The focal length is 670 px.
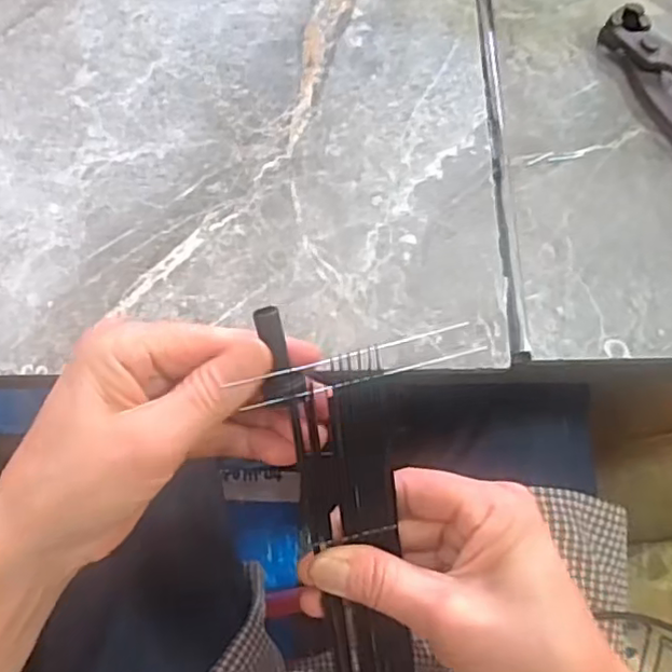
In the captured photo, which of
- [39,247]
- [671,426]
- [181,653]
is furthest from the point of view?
[671,426]

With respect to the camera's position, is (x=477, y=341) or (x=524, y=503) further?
(x=477, y=341)

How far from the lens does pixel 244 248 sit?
34.5 cm

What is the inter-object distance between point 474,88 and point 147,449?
0.273m

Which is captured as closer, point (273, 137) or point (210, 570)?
point (273, 137)

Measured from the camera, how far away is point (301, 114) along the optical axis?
1.211 feet

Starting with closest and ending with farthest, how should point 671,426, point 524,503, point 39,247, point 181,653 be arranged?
point 524,503, point 39,247, point 181,653, point 671,426

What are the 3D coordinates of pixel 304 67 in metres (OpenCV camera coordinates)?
(-0.020, -0.146, 0.377)

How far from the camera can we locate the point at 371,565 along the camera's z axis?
27.0cm

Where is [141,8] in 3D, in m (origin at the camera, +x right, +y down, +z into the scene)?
(-0.112, -0.183, 0.378)

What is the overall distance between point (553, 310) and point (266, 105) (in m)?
0.186

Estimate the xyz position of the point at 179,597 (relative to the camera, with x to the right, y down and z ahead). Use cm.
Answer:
(-11.2, 18.5, 45.0)

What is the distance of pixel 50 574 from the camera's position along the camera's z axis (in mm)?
243

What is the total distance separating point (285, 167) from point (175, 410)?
0.170 metres

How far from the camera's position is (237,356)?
0.250 m

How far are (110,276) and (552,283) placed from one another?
226 millimetres

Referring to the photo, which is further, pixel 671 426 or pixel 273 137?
pixel 671 426

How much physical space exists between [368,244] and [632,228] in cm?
13.8

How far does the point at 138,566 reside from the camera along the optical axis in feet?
1.449

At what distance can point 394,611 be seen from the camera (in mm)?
262

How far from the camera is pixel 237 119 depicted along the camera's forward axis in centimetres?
36.5

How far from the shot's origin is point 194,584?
1.503ft

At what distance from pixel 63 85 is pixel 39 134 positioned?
3.1cm
